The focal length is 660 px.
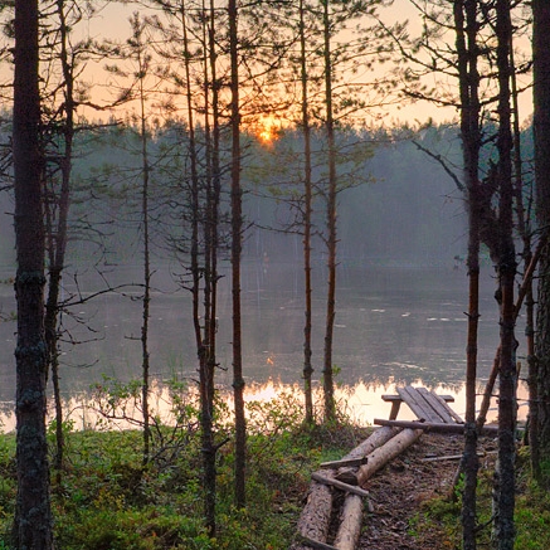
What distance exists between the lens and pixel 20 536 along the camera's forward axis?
262 inches

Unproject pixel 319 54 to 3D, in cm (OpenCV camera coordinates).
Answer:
(92, -479, 1462)

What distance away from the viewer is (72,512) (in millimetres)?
8191

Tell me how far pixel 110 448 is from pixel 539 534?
7.89 metres

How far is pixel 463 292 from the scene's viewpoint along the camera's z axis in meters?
47.1

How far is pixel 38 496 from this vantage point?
666 cm

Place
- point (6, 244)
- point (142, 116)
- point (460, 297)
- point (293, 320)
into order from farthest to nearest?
point (6, 244)
point (460, 297)
point (293, 320)
point (142, 116)

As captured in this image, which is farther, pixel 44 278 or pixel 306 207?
pixel 306 207

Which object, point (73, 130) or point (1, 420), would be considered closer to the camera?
point (73, 130)

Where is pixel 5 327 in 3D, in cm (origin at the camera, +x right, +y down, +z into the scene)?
(-1376, 270, 3215)

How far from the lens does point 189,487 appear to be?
9.89m

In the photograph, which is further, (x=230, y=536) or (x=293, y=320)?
(x=293, y=320)

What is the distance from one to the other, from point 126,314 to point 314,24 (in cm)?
2633

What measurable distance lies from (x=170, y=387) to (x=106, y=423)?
6.03ft

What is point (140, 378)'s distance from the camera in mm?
19541

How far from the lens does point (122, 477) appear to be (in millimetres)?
9347

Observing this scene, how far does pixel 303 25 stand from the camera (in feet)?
47.2

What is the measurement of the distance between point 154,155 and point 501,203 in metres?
8.06

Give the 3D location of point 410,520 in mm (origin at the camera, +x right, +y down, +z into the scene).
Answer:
(1673, 3073, 8454)

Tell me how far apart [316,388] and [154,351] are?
7.95 metres

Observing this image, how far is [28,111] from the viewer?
6636 mm

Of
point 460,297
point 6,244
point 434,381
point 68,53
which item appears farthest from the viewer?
point 6,244

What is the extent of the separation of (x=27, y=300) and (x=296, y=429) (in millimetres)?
8606
